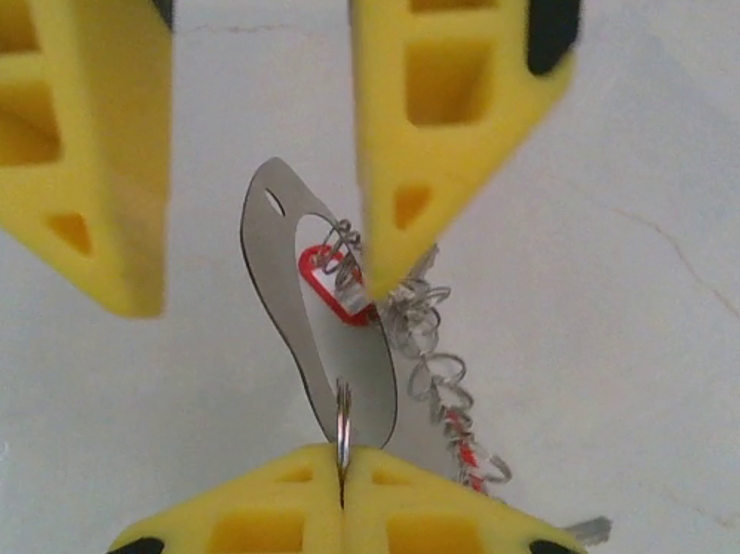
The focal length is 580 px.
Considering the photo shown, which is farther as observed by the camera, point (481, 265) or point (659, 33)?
point (659, 33)

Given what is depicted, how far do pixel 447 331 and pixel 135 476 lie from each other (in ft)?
0.456

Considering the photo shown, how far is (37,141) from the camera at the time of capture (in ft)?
0.250

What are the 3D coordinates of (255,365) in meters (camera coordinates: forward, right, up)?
(0.235, -0.046, -0.036)

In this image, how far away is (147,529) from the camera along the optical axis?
0.214 ft

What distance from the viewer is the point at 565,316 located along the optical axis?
0.278 m

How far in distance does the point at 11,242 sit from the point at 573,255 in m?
0.271

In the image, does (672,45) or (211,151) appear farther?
(672,45)

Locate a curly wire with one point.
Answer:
[435, 357]

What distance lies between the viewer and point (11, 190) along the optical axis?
6.9cm

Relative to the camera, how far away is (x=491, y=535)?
0.219ft

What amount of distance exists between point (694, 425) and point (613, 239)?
0.346 ft

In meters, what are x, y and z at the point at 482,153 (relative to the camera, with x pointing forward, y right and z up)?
(0.073, 0.014, 0.015)

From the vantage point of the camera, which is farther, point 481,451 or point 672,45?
point 672,45

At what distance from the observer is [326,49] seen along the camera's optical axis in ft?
1.282

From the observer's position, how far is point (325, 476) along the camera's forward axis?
0.080 meters

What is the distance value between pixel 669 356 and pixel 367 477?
237 mm

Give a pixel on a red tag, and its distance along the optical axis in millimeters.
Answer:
(331, 283), 265 millimeters

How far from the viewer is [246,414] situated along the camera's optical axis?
22.2cm
